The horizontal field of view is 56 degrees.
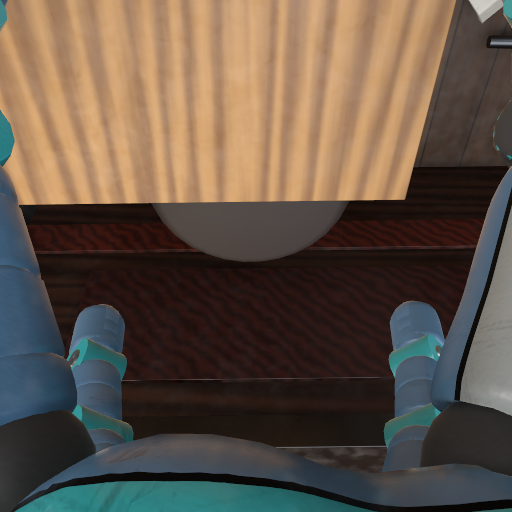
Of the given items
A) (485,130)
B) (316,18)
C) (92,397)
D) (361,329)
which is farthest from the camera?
(485,130)

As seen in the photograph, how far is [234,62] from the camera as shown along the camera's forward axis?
614 millimetres

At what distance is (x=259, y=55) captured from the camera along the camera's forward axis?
23.95 inches

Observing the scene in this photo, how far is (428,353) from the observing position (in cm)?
13.7

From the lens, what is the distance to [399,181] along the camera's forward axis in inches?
29.34

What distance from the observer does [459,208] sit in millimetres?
1531

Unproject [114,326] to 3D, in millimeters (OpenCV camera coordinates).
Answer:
(-45, 22, 153)

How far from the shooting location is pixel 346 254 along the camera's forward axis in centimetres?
138.6

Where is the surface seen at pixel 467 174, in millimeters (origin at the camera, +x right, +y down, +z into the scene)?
(731, -282, 1663)

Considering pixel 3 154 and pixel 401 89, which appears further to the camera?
pixel 401 89

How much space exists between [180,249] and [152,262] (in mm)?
88

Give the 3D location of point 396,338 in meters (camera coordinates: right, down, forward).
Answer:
(0.044, 0.026, 0.150)

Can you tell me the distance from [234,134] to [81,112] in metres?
0.212

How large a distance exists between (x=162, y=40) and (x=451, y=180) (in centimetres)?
130.5

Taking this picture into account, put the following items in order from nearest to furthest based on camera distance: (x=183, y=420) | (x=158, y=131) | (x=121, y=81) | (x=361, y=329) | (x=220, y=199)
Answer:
(x=121, y=81), (x=158, y=131), (x=220, y=199), (x=183, y=420), (x=361, y=329)

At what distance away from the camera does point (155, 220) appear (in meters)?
1.504

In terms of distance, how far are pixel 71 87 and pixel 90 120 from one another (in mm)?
50

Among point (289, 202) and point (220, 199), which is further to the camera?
point (289, 202)

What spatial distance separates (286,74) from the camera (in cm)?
62.6

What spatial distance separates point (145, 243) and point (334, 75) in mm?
916

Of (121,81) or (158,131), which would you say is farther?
(158,131)

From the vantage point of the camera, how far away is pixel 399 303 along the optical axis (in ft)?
4.058

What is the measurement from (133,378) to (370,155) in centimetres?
72.2
